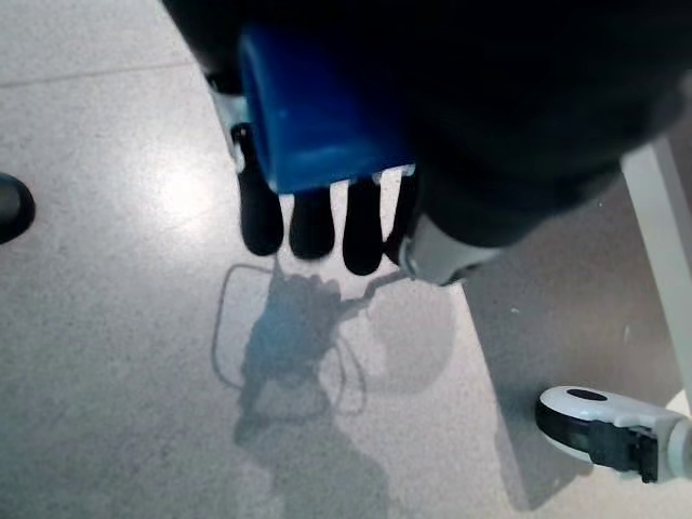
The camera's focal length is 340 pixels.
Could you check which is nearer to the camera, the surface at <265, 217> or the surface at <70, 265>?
surface at <265, 217>

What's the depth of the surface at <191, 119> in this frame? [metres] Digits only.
0.36

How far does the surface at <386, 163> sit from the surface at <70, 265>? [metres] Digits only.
0.35

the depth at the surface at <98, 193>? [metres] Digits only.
0.32

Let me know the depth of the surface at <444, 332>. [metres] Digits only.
0.41

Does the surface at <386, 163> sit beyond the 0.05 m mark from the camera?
Yes.

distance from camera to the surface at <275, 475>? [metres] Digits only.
0.34

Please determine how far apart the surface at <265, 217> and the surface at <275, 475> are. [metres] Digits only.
0.31

